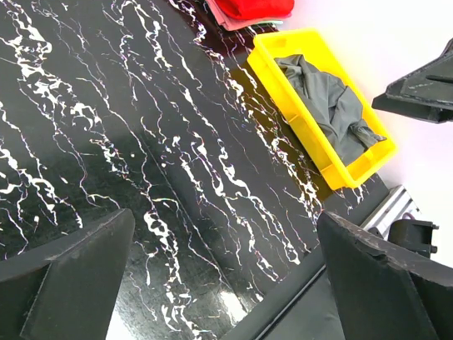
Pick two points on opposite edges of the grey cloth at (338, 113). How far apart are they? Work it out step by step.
True span: about 28.2 cm
Edges: (298, 55), (364, 151)
Apparent span = sqrt((364 - 298)^2 + (151 - 55)^2) = 116 px
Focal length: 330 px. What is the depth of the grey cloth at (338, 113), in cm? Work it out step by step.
Distance from the camera = focal length * true span / apparent span = 330 * 28.2 / 116 = 80.2 cm
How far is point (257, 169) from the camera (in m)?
0.603
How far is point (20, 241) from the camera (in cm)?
36.8
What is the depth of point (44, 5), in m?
0.510
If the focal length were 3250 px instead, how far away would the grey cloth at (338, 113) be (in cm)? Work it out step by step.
Distance from the camera = focal length * true span / apparent span = 3250 * 28.2 / 116 = 790.1 cm
